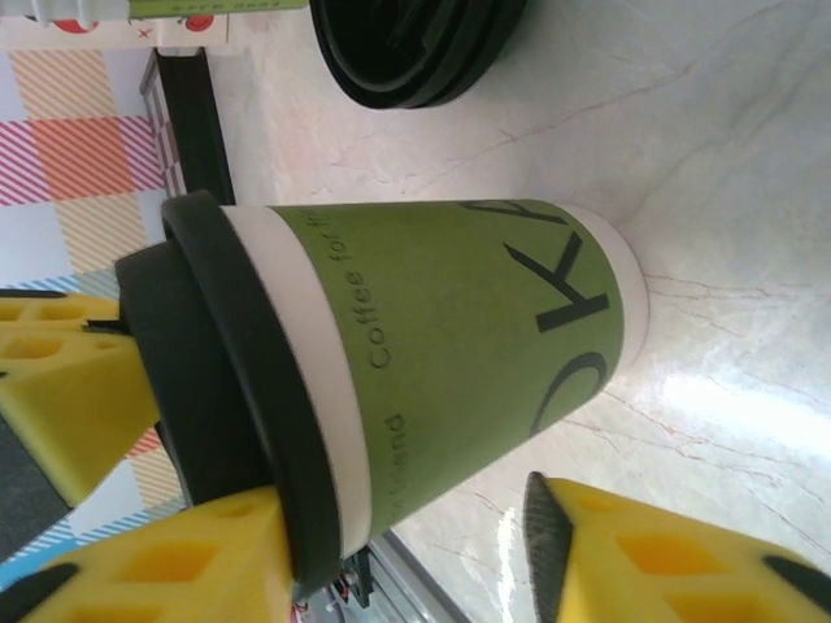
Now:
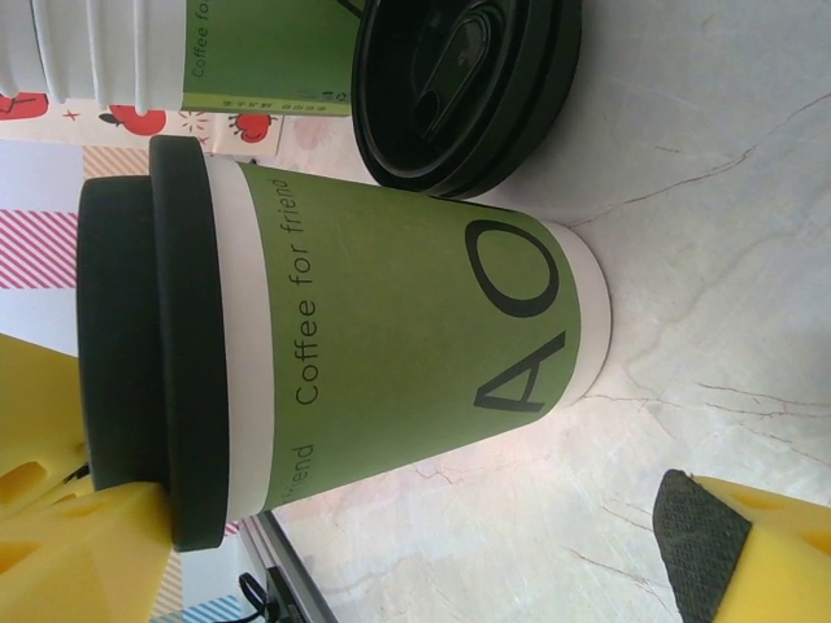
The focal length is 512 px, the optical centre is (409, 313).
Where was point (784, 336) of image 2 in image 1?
[711, 234]
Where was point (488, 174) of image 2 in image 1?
[455, 86]
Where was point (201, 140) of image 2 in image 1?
[144, 34]
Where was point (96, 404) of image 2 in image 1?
on the gripper
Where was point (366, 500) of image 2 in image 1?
hidden
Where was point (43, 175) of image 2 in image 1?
out of view
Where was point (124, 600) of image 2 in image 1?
on the gripper
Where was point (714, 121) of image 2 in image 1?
[662, 32]
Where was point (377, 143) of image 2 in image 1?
[341, 52]
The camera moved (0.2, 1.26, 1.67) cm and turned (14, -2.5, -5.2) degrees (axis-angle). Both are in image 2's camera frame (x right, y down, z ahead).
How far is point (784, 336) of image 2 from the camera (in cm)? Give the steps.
Match in image 1: (711, 234)
Lens distortion: small
Without the rotation = (711, 234) rotated by (-14, 2.5, 5.2) degrees = (742, 389)
Shift in y = 389 − 336 = 53 px
Pixels from centre = 389 − 313 = 76 px
Depth = (focal length × move down − pixels from centre × move ahead) / shift = (512 × 1.26 − 76 × 1.67) / 53 = (645.12 − 126.92) / 53 = 518.2 / 53 = 9.8 cm
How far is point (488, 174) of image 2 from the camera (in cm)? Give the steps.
Match in image 1: (455, 86)
Lens distortion: small
Without the rotation = (455, 86) rotated by (-14, 2.5, 5.2) degrees = (487, 228)
Shift in y = 228 − 174 = 54 px
Pixels from centre = 228 − 313 = -85 px
Depth = (focal length × move down − pixels from centre × move ahead) / shift = (512 × 1.26 − (-85) × 1.67) / 54 = (645.12 − (-141.95)) / 54 = 787.07 / 54 = 14.6 cm
